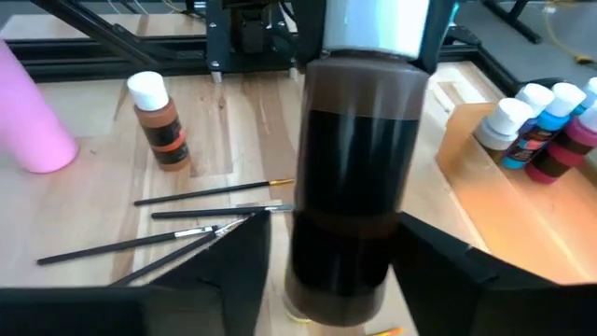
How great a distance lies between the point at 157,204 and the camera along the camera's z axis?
0.942ft

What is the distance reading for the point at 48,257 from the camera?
9.66 inches

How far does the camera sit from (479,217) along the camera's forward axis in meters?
0.295

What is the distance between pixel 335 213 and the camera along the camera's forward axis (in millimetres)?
82

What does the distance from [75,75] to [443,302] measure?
48.3cm

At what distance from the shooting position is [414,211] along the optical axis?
30.8 centimetres

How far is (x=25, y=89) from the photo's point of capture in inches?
9.76

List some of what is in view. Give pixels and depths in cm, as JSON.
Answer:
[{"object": "dark brown paint bottle", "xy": [359, 168], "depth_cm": 7.8}]

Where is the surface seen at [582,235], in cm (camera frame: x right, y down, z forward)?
(28.4, 7.0, 30.6)

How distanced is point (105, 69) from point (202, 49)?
0.128 m

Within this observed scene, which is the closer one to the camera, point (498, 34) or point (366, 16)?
point (366, 16)

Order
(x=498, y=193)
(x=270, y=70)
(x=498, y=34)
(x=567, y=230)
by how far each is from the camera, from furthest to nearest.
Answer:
(x=498, y=34)
(x=270, y=70)
(x=567, y=230)
(x=498, y=193)

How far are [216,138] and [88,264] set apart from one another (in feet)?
0.562

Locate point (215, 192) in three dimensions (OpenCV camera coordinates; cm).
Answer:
(-8.8, 2.5, 30.0)

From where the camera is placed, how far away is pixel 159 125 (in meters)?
0.267

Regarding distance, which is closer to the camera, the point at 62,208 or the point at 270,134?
the point at 62,208

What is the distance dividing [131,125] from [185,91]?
0.272ft

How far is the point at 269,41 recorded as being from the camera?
0.429 meters
